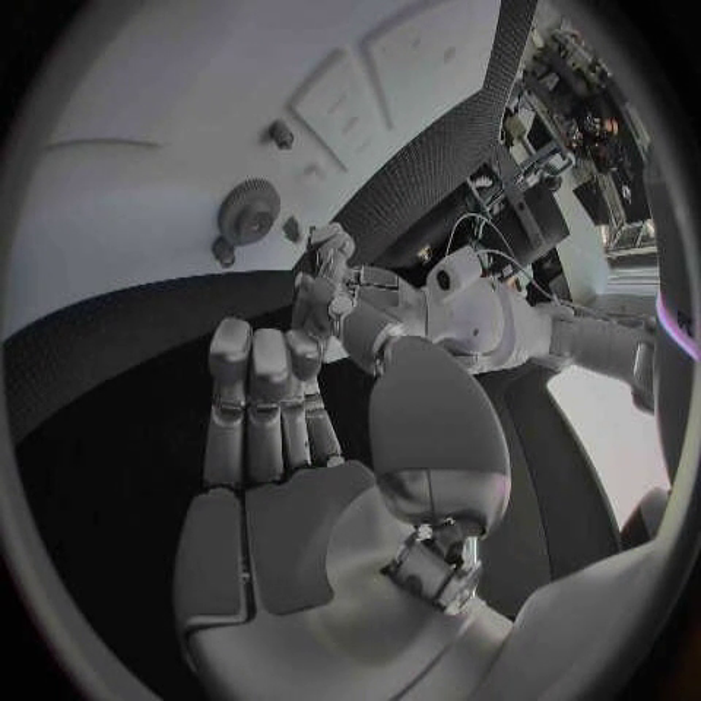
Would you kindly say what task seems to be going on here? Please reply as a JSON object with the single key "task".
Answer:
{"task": "handling small mechanical parts at a table with robotic hands"}
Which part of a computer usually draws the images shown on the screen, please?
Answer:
The graphics card (GPU)
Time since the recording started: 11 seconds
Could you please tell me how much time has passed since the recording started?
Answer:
11 seconds have passed since the recording started.
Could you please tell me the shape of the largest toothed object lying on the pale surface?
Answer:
It is round, with teeth around its edge.
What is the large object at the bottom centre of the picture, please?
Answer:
It is a grey robotic hand with jointed fingers.
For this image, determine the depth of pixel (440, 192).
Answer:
0.440 m.
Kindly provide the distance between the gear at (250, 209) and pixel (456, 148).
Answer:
0.386 m.
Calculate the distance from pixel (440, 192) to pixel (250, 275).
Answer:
0.513 m.
